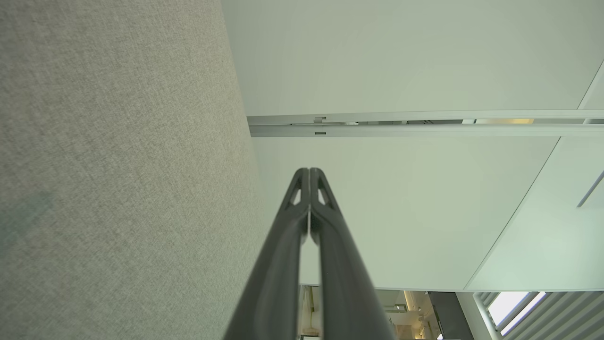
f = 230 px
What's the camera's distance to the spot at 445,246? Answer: About 1007 millimeters.
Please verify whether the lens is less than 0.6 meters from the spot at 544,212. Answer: Nope.
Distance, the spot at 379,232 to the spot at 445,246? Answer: About 318 millimeters.
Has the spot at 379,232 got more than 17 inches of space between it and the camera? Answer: Yep.
